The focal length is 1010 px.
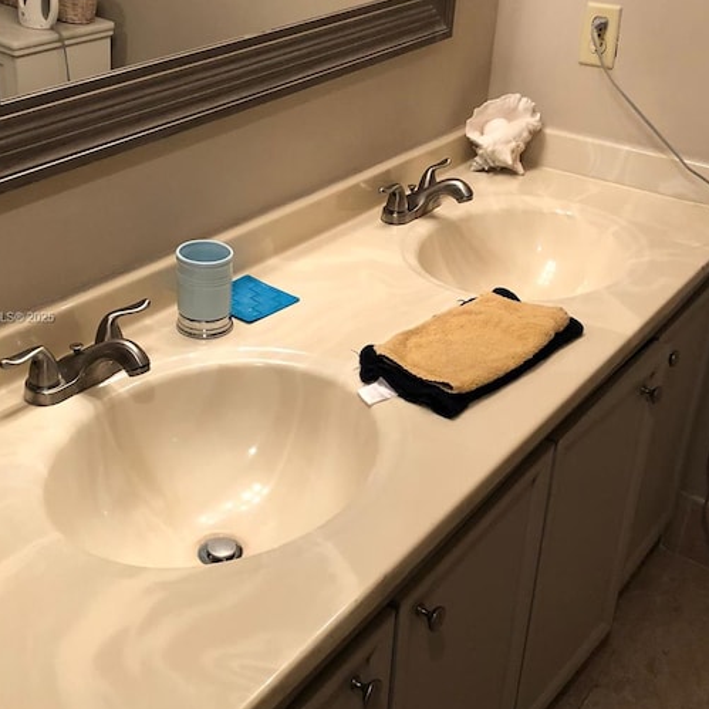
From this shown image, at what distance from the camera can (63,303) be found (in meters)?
1.27

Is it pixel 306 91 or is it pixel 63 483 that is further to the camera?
pixel 306 91

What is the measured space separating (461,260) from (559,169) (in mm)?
351

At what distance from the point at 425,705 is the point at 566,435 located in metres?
0.40

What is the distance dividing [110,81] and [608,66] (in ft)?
3.41

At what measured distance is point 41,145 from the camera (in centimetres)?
115

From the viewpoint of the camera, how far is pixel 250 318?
139cm

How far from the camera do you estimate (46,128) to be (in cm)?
115

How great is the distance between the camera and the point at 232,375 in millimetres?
1306

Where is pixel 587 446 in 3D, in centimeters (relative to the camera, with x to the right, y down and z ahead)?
(34, 13, 148)

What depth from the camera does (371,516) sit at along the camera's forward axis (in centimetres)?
104

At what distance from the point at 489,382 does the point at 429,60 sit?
809 mm

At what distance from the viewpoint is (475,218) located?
72.5 inches

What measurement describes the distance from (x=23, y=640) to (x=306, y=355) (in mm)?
552

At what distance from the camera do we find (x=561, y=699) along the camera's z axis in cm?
189

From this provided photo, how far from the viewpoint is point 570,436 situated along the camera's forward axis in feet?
4.58

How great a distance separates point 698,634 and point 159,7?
1.57 m

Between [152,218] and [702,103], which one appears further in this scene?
[702,103]

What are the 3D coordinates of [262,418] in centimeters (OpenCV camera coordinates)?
(-12, 8, 131)

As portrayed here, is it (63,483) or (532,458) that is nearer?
(63,483)

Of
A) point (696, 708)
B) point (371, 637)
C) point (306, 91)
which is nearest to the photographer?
point (371, 637)

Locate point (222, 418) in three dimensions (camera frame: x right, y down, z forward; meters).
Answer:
(-0.17, 0.08, 1.31)

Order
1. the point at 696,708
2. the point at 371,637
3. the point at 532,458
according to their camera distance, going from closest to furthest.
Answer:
the point at 371,637 → the point at 532,458 → the point at 696,708
